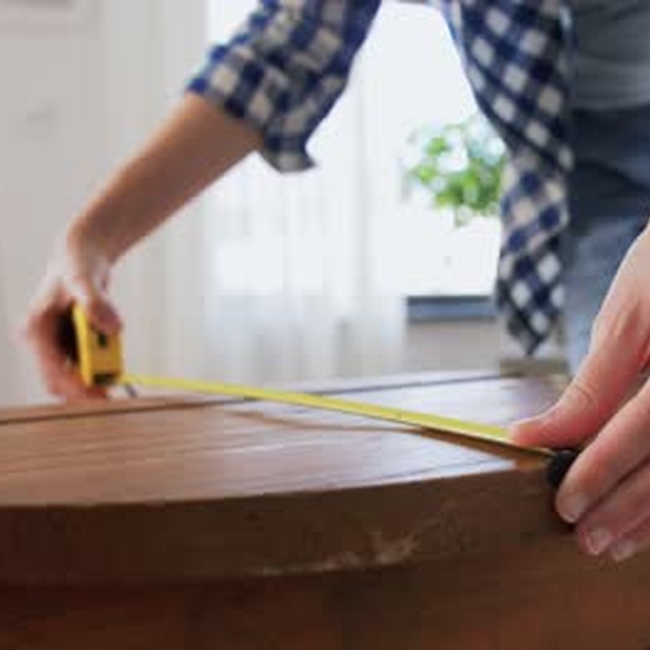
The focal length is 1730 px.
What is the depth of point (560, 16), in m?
0.824
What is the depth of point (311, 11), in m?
0.903
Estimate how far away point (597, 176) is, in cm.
83.7
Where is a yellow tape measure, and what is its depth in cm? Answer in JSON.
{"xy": [109, 373], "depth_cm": 83.5}
